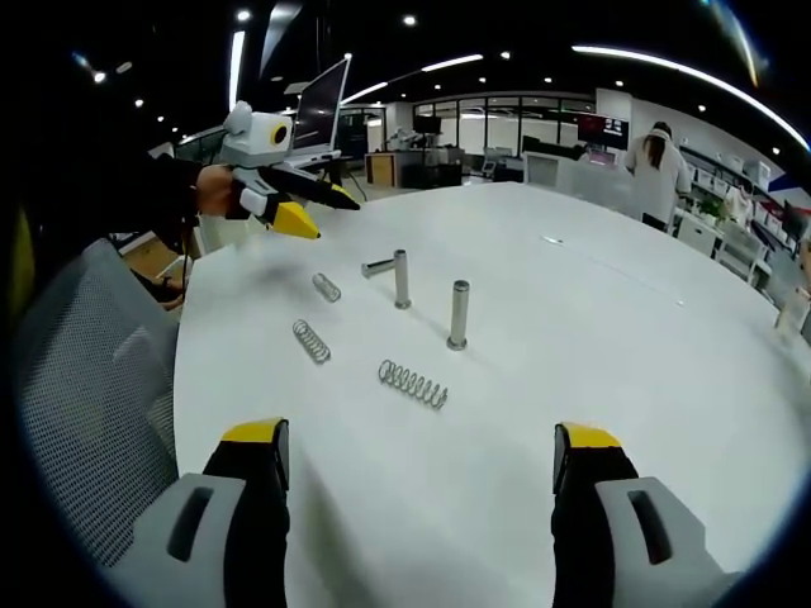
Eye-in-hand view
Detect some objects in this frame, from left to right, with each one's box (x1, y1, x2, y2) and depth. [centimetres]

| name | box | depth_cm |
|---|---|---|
| metal spring | [293, 319, 331, 364] | 23.2 |
| black monitor | [293, 58, 350, 153] | 52.5 |
| metal spring | [312, 272, 341, 303] | 30.3 |
| metal pin | [361, 258, 394, 279] | 32.7 |
| wooden cabinet | [367, 153, 397, 187] | 436.6 |
| metal spring | [379, 360, 447, 410] | 18.8 |
| metal pin | [394, 250, 411, 309] | 26.7 |
| black monitor | [413, 115, 441, 134] | 390.9 |
| metal pin | [447, 280, 470, 351] | 21.8 |
| black monitor | [577, 114, 630, 149] | 192.8 |

